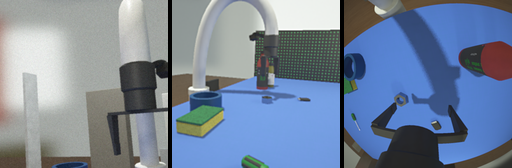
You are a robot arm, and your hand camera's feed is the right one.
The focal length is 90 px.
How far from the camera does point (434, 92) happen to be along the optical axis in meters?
0.262

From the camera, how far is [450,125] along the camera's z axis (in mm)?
302

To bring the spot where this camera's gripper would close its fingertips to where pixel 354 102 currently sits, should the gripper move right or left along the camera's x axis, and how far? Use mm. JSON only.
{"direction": "left", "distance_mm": 340}

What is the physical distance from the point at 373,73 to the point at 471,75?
1.056ft

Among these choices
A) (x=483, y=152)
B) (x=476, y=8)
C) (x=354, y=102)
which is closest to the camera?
(x=476, y=8)

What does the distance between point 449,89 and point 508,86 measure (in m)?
0.275

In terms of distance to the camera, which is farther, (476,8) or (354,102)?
(354,102)

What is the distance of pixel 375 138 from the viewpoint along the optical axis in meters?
0.364

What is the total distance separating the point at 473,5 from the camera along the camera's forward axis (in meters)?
0.168

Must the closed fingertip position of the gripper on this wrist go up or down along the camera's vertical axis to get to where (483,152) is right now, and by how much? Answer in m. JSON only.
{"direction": "down", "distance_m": 0.476}

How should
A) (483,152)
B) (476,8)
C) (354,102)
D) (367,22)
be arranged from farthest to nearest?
(367,22), (483,152), (354,102), (476,8)

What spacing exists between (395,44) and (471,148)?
636 mm

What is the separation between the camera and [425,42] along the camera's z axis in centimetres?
21.9

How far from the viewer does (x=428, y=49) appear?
225 mm

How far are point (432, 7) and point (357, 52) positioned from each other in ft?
0.984

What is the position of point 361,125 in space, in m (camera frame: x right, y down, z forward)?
(-0.382, 0.238, 0.343)

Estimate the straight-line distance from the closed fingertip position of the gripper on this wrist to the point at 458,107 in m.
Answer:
0.162

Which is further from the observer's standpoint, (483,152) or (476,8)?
(483,152)

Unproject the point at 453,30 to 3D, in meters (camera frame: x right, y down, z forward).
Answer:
(0.073, -0.155, 0.204)

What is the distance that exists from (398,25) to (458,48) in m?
0.193

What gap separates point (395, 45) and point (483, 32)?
279 mm

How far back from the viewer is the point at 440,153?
0.375 metres

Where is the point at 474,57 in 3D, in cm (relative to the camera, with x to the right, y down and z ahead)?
(8.4, -4.9, 13.5)

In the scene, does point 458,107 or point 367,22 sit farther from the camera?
point 367,22

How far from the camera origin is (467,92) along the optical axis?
0.258 m

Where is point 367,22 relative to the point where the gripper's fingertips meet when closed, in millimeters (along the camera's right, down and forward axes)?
(-797, -855, 543)

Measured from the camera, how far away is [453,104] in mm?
272
